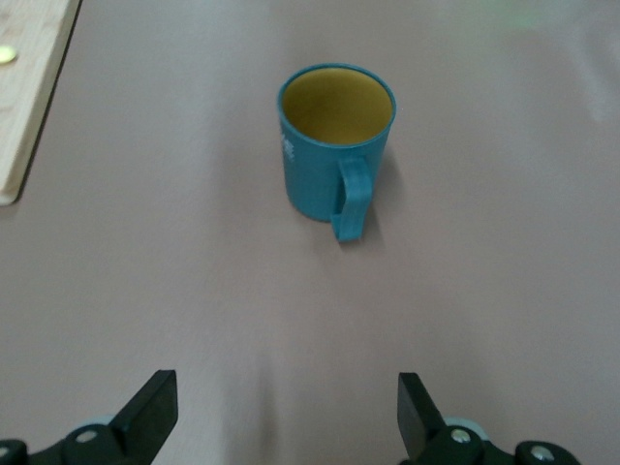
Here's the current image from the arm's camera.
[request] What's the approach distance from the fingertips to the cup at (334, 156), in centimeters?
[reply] 8.8 cm
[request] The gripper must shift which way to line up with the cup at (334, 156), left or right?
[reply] Right
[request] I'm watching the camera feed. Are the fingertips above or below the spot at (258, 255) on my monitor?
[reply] Below
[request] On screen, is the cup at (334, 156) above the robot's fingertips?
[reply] Yes
